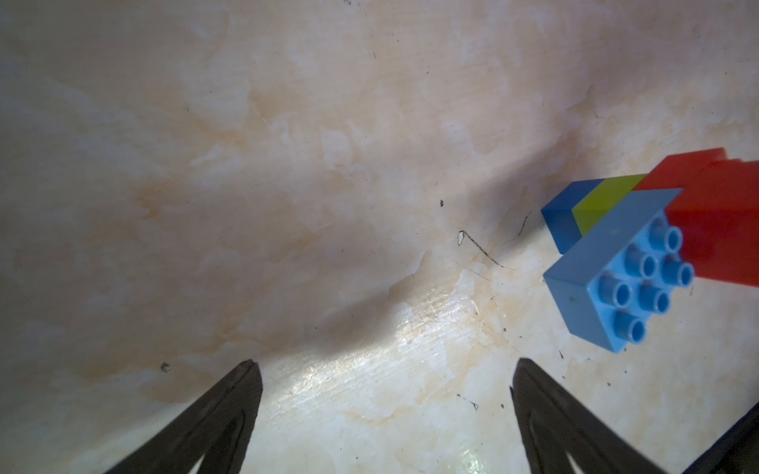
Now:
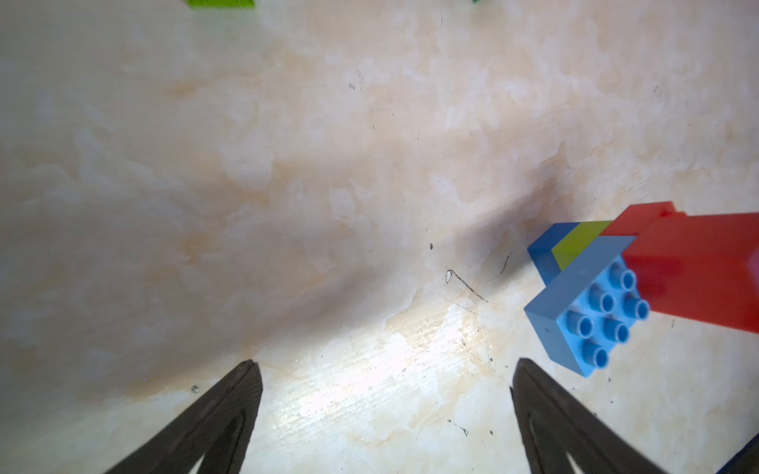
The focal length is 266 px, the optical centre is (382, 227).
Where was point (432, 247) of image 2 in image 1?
[442, 203]
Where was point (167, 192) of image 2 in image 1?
[113, 127]
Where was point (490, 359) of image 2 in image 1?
[503, 329]
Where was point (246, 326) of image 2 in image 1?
[225, 294]
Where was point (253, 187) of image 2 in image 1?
[226, 125]
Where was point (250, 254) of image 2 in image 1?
[225, 208]
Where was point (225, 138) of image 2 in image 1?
[186, 59]
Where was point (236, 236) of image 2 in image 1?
[206, 185]
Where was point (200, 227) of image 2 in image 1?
[160, 173]
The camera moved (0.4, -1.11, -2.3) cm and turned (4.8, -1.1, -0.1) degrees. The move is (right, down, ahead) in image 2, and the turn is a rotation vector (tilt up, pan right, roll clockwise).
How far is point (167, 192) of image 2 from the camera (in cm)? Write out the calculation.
Same point in image 1: (113, 127)
Lens distortion: small
Without the rotation = (113, 127) rotated by (-4.8, 1.1, 0.1) degrees = (130, 153)
Shift in y = 153 - 192 = -39 px
Pixels from centre = 153 - 227 = -74 px
Depth = (focal length * move down - pixels from centre * move ahead) / shift = (266 * (-1.11) - (-74) * (-2.3)) / (-39) = (-295.26 - 170.2) / (-39) = -465.46 / (-39) = 11.9 cm
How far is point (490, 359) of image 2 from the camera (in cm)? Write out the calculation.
Same point in image 1: (503, 329)
Lens distortion: small
Without the rotation = (503, 329) rotated by (-4.8, 1.1, 0.1) degrees = (514, 357)
Shift in x = 514 - 490 = 24 px
Pixels from centre = 514 - 382 = 132 px
Depth = (focal length * move right - pixels from centre * move ahead) / shift = (266 * 0.4 - 132 * (-2.3)) / 24 = (106.4 - (-303.6)) / 24 = 410 / 24 = 17.1 cm
